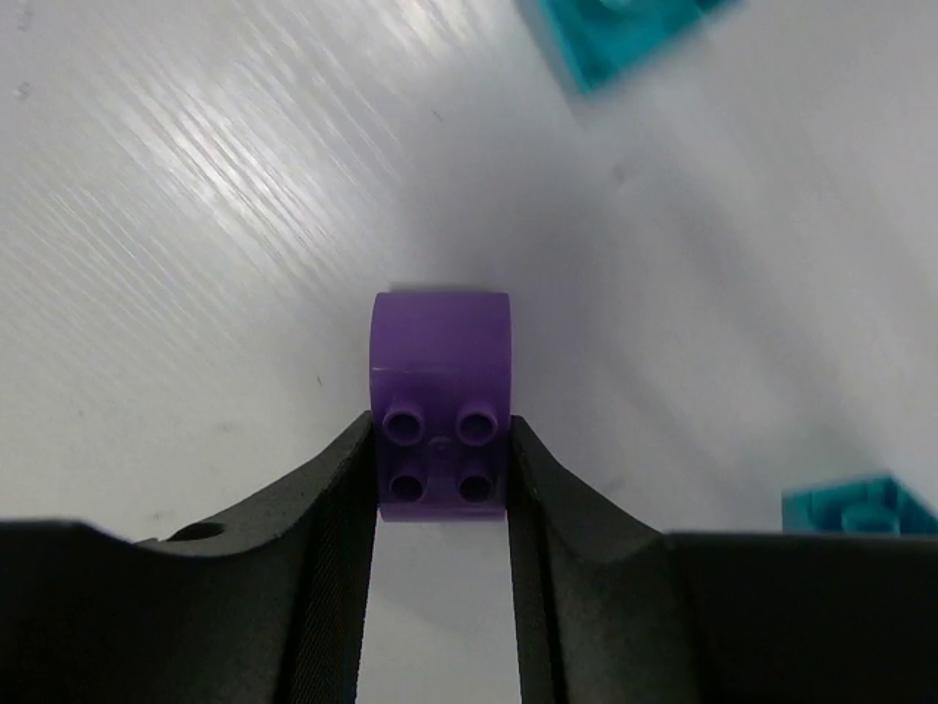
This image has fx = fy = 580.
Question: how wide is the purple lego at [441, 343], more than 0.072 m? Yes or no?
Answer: No

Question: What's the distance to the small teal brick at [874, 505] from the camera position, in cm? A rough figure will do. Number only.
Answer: 16

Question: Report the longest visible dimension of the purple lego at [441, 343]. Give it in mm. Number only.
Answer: 55

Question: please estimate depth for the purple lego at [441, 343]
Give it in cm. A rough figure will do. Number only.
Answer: 13

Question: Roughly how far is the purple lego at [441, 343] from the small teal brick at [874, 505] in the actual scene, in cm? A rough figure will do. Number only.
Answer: 13

